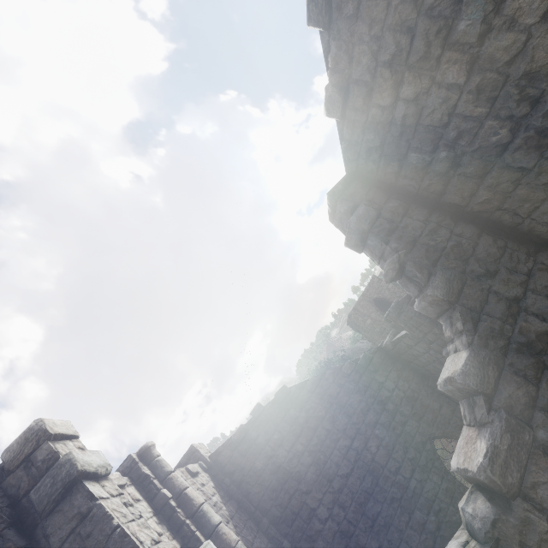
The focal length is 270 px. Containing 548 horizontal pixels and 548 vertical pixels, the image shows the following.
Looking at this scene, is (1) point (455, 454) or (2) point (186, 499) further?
(2) point (186, 499)

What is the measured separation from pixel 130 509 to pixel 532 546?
534 centimetres

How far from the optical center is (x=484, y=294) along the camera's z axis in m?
4.75

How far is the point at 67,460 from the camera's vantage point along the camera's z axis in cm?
414

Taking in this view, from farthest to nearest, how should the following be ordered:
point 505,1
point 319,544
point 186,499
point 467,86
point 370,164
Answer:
point 319,544, point 186,499, point 370,164, point 467,86, point 505,1

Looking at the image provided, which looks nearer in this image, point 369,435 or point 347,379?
point 369,435

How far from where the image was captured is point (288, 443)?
1180 centimetres

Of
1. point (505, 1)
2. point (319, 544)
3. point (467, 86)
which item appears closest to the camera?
point (505, 1)

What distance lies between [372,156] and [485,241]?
2821mm

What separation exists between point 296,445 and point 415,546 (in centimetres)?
512

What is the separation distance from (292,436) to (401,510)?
4.67 metres

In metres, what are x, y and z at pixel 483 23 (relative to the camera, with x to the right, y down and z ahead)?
(2.71, -3.25, 3.55)

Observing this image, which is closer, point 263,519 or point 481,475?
point 481,475

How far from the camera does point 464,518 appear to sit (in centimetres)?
359

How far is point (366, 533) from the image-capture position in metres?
10.1

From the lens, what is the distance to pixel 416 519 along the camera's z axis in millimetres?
10133

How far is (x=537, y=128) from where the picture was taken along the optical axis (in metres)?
3.98

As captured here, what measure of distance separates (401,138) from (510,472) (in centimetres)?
544

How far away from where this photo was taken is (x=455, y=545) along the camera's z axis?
358 cm

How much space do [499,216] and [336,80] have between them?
4048mm

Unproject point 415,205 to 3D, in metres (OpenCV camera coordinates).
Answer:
(3.09, -1.48, 5.97)

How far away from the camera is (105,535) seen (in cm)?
367

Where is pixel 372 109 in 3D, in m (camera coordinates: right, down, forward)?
(1.87, -3.12, 5.18)
